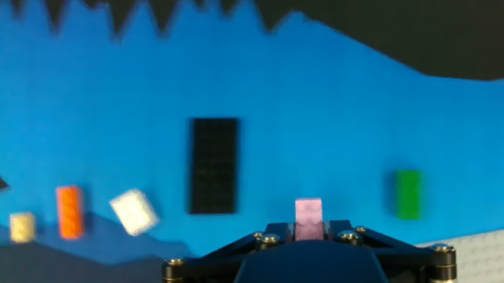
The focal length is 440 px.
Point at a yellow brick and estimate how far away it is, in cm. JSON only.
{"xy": [21, 220], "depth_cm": 28.6}
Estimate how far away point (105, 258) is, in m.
0.289
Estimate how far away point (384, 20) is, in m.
0.295
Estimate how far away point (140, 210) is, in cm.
28.2
